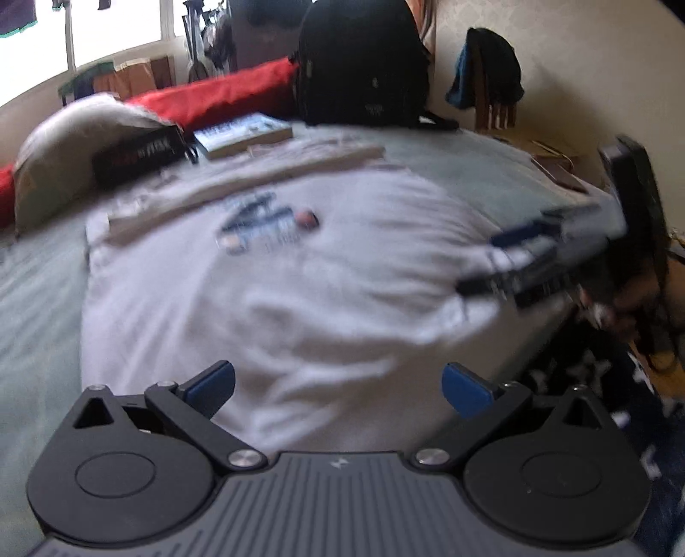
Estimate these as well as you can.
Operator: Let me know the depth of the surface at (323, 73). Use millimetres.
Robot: 679
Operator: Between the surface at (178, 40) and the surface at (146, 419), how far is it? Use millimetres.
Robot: 2635
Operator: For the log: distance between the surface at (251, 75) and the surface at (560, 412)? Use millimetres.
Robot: 1186
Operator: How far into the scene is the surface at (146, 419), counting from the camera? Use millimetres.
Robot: 81
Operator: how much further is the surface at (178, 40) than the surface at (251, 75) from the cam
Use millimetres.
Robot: 688
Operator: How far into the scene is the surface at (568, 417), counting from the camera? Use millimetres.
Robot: 69
